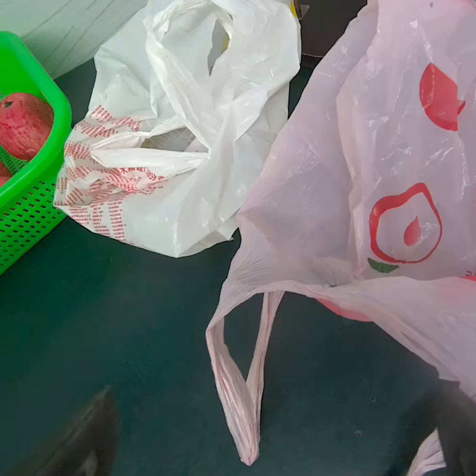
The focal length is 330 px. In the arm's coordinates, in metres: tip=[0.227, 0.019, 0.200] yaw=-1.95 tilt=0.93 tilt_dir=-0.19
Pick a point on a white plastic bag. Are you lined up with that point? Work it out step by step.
White plastic bag: at (168, 147)
Going straight down, the gripper lands at: (321, 402)
Error right in the image ≈ -0.128 m
Error up in the image ≈ 0.208 m
Image right, in the arm's axes = (cos(yaw), sin(yaw)) = (cos(-1.95), sin(-1.95)) = (-0.370, -0.929)
Image up, in the arm's axes = (-sin(yaw), cos(yaw)) = (0.929, -0.370)
Move = error right × image right + error up × image up = -0.128 × (-0.370, -0.929) + 0.208 × (0.929, -0.370) = (0.241, 0.042) m
Goal = tip + move = (0.227, 0.019) + (0.241, 0.042) = (0.468, 0.061) m
Distance to move = √(0.241² + 0.042²) = 0.245 m
Lined up (within 0.02 m)? 0.245 ≥ 0.02, so no
